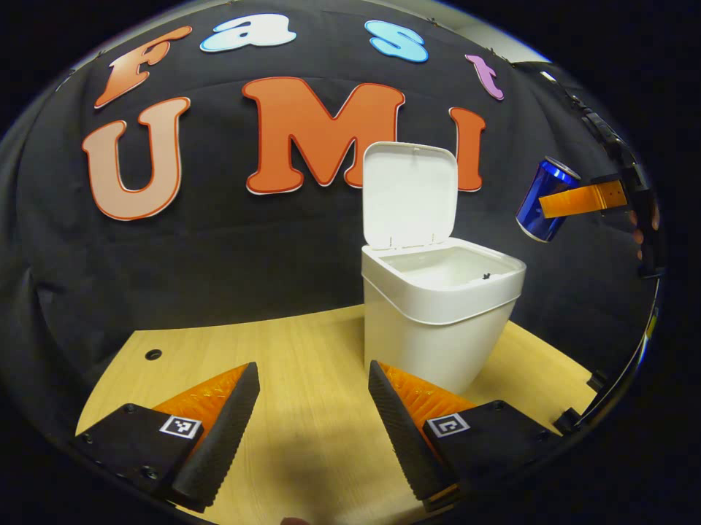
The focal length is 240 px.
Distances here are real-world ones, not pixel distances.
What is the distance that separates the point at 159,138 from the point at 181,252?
18.3cm

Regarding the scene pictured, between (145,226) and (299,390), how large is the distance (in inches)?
12.89

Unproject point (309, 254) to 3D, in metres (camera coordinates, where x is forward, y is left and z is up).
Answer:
(0.324, 0.058, 0.012)

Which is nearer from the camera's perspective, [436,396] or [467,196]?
[436,396]

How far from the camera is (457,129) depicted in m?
0.301

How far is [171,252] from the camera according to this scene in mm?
253

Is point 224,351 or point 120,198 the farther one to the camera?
point 224,351

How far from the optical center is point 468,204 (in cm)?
37.3

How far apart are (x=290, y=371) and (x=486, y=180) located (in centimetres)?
49.4

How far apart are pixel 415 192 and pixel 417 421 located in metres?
0.212

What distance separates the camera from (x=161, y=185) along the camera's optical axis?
20.3 centimetres

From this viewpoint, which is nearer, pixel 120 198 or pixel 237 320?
pixel 120 198

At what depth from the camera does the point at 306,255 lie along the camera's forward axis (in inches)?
12.72

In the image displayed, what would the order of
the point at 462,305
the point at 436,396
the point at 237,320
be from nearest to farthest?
the point at 436,396 < the point at 462,305 < the point at 237,320

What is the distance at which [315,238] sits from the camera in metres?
0.314

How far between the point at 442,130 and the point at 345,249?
270 millimetres

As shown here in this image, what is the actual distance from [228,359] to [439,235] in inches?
13.19

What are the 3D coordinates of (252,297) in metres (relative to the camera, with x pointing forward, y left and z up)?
(0.330, 0.149, -0.062)

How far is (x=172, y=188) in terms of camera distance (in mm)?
212

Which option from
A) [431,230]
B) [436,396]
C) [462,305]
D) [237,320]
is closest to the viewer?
[436,396]

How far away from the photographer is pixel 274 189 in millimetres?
255

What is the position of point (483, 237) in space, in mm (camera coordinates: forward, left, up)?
(416, -270, 57)

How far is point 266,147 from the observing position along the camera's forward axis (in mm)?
224
